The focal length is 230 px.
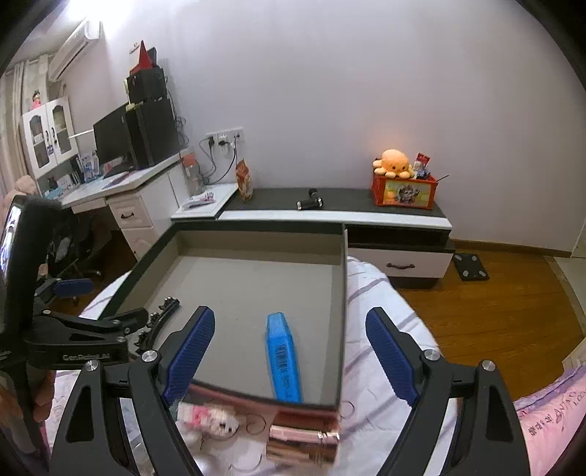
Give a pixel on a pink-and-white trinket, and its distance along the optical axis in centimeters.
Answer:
(205, 421), 13.0 centimeters

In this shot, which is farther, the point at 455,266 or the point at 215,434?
the point at 455,266

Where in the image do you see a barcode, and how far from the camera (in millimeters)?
(284,363), 190 millimeters

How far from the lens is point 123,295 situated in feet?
0.785

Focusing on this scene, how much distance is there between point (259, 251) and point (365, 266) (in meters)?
0.161

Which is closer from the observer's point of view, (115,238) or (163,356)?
(163,356)

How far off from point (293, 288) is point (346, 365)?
122 mm

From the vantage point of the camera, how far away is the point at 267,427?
0.157 meters

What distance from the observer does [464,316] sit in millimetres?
896

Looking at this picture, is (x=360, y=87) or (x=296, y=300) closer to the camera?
(x=296, y=300)

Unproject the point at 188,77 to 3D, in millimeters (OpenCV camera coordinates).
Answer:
(-595, -1028, 940)

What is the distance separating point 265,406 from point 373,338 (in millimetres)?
101

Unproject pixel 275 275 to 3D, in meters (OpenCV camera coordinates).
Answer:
(-0.018, 0.034, 0.308)

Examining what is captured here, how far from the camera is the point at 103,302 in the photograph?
0.285 metres

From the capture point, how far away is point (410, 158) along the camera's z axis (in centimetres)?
106.2

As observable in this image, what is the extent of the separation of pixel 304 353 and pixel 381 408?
0.322 ft

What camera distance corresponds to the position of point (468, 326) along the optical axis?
2.772ft

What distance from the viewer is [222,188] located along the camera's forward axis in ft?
4.275

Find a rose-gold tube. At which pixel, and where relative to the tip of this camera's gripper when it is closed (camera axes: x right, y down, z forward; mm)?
[304, 439], offset (10, 99, -10)

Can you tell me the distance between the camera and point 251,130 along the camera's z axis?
44.75 inches
